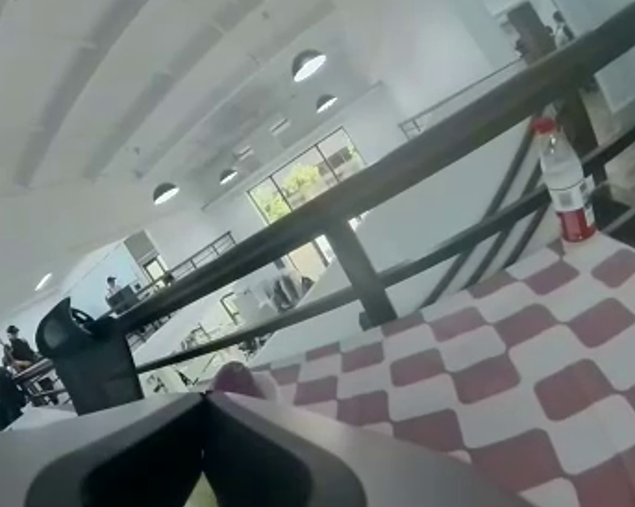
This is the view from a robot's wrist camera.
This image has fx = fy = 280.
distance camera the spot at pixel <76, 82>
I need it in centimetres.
approx. 251.7 cm
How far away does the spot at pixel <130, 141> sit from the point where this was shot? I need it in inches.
approx. 173.7 in
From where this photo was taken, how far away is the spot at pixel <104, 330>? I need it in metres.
approx. 0.697 m
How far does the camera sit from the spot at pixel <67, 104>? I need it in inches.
approx. 103.3 in
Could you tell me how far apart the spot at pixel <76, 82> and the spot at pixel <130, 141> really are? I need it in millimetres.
approx. 1954 mm
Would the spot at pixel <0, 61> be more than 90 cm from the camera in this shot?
yes
